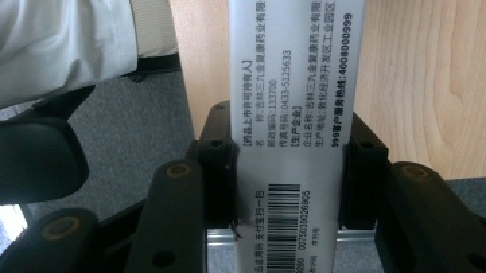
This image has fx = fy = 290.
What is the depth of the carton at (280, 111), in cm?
7.1
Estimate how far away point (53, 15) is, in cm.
26.9
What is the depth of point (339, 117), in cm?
7.3
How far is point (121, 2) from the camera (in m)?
0.28
